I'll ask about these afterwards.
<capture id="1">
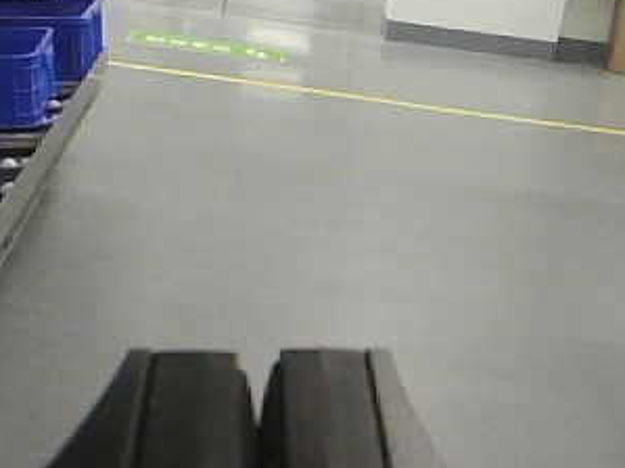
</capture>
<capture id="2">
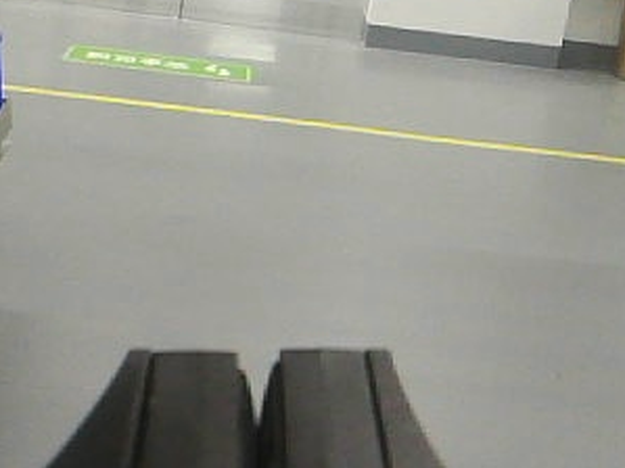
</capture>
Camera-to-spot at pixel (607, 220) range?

3.00 m

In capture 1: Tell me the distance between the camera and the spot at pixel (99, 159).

3.01 m

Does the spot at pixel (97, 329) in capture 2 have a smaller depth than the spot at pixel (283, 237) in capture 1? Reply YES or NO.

YES

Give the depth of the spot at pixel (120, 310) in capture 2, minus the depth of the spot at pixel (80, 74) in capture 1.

-0.43 m

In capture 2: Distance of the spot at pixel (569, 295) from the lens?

2.47 m

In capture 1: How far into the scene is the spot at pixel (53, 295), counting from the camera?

2.17 m

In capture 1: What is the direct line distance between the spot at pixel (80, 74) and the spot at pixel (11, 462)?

1.15 m

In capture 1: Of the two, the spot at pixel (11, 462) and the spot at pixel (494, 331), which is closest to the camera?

the spot at pixel (11, 462)

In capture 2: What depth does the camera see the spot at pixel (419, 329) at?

2.19 m

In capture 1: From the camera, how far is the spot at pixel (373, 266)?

2.59 m

